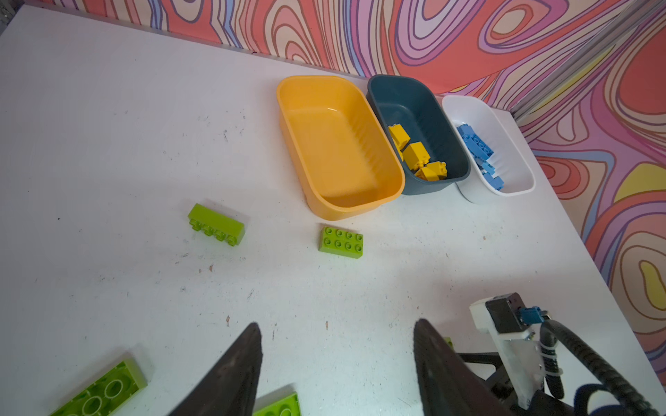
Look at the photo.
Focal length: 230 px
Prompt: To lose sight of the green lego at (218,226) as quickly as possible by panning, which way should the camera go, right or left?
Response: right

Prompt: Would an arrow drawn from the gripper pointing away from the green lego at (218,226) aim to the right or left?
Response: right

Prompt: If the image is covered over from the bottom upward, is the green brick at (343,243) hidden before the yellow lego at (417,156)?
Response: yes

Prompt: For a time-of-flight sensor at the lens, would the green lego at (218,226) or the yellow lego at (417,156) return its echo earlier? Answer the yellow lego at (417,156) or the green lego at (218,226).
Response: the green lego

Prompt: If you scatter-plot the objects' pixel coordinates on matplotlib's default y-up axes without inverting them, which of the yellow lego at (417,156) or the green lego at (218,226) is plotted lower?
Response: the yellow lego

Prompt: Turned upside down, would this picture show the yellow lego at (417,156) on the gripper's right?
Response: no

